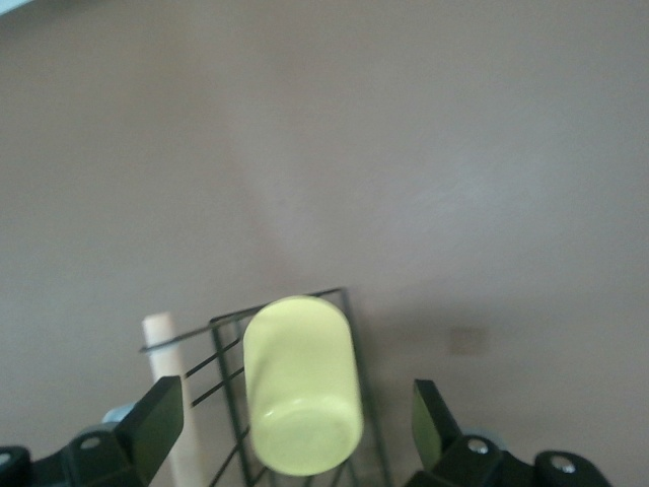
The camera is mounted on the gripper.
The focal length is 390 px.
Camera-to-pixel (577, 322) range? Tell me briefly.
Around 305 mm.
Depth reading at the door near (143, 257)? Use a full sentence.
I'd need a view that shows the door, and this one doesn't.
what's the real distance pixel (511, 284) to pixel (557, 225)
Tell me briefly.
They're about 59 mm apart.
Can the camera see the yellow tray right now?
Nope.
Depth reading at the yellow cup near (302, 384)? Tell me briefly.
I'd estimate 177 mm.
